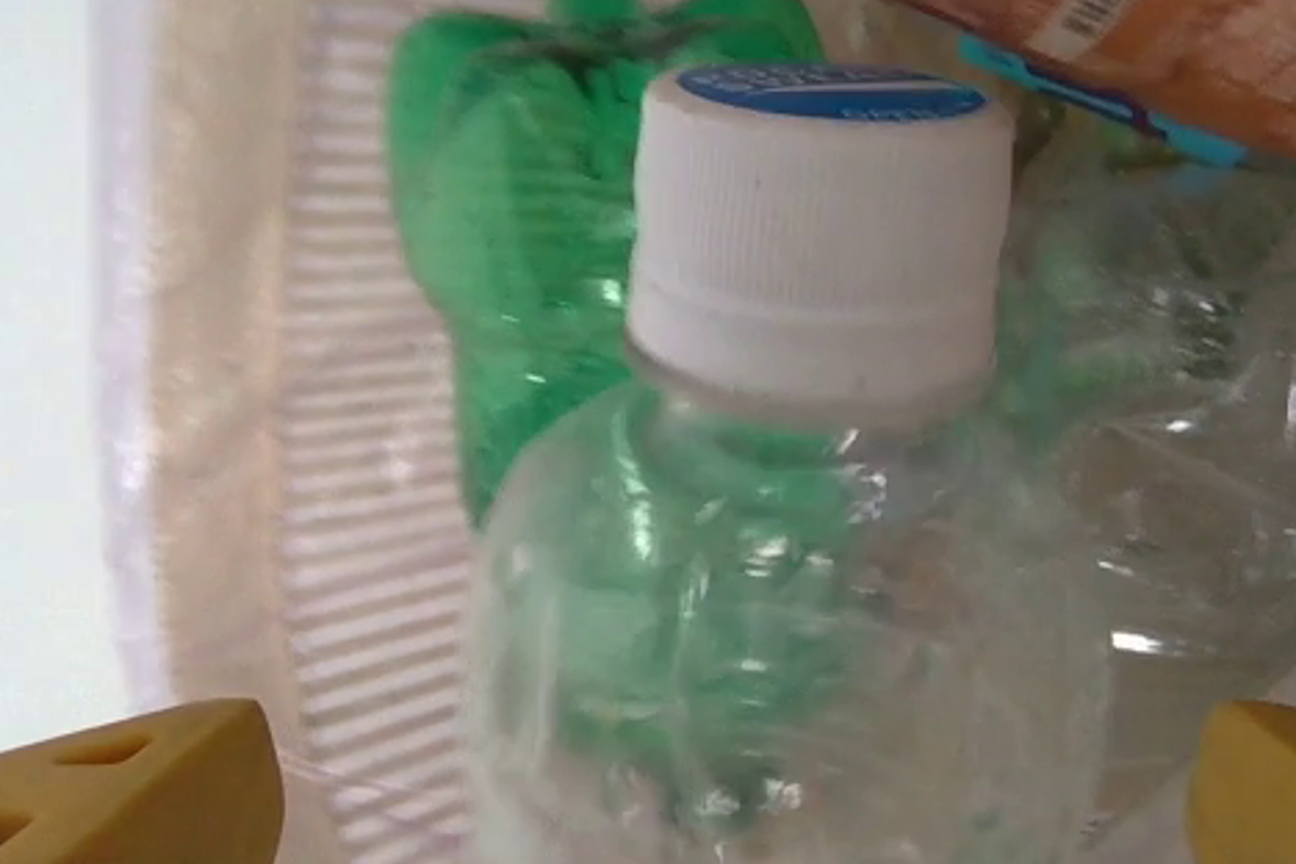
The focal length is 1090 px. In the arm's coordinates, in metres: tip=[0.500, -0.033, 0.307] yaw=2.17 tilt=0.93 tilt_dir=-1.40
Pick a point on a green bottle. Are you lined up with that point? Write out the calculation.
Green bottle: at (513, 175)
Going straight down, the gripper lands at: (1100, 611)
Error right in the picture ≈ -0.051 m
Error up in the picture ≈ 0.051 m
Picture right, in the arm's axes = (cos(yaw), sin(yaw)) = (cos(2.17), sin(2.17)) = (-0.564, 0.826)
Picture up, in the arm's axes = (-sin(yaw), cos(yaw)) = (-0.826, -0.564)
Move = error right × picture right + error up × picture up = -0.051 × (-0.564, 0.826) + 0.051 × (-0.826, -0.564) = (-0.013, -0.071) m
Target = tip + move = (0.500, -0.033) + (-0.013, -0.071) = (0.487, -0.104) m
Distance to move = √((-0.013)² + (-0.071)²) = 0.072 m
Lined up (within 0.02 m)? 0.072 ≥ 0.02, so no
